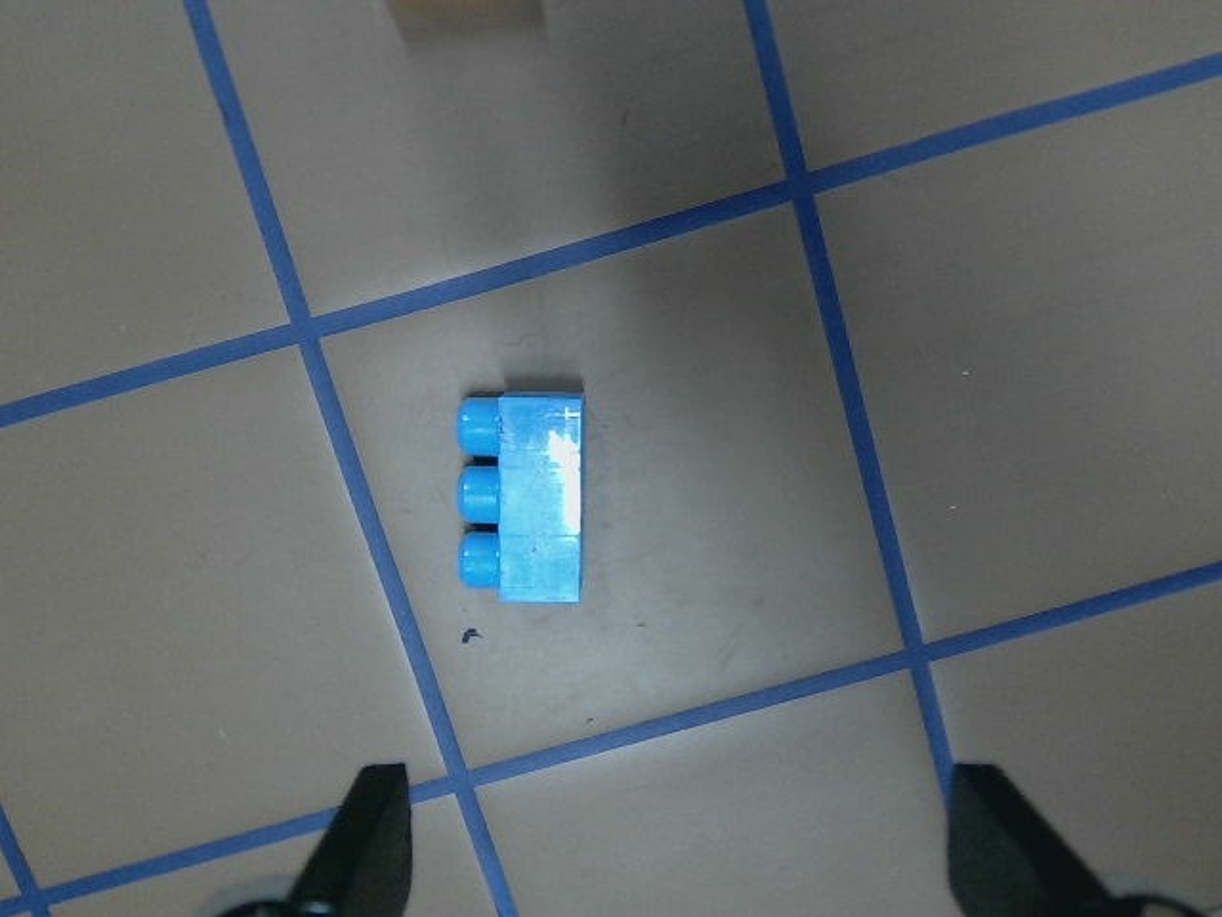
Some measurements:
The blue block is approximately 2.1 inches in width.
The depth of the blue block is 15.1 inches.
At its longest, the blue block measures roughly 3.6 inches.
